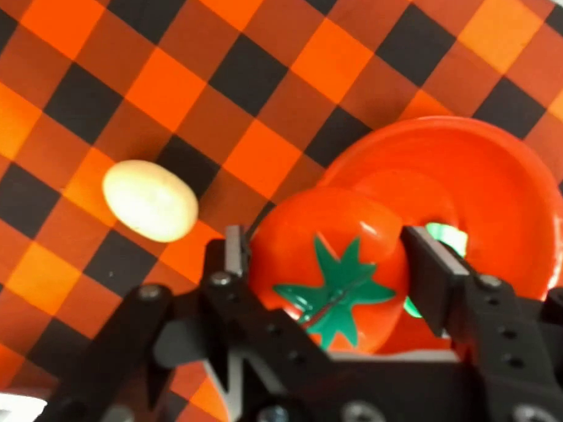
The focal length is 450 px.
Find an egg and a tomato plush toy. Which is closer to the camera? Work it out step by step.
Egg: pixel (152, 200), depth: about 27.5 cm
Tomato plush toy: pixel (329, 260), depth: about 14.4 cm
Comparison: 14.4 < 27.5
Closer: tomato plush toy
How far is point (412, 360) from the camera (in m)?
0.097
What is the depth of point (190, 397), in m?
0.345
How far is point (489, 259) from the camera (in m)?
0.300
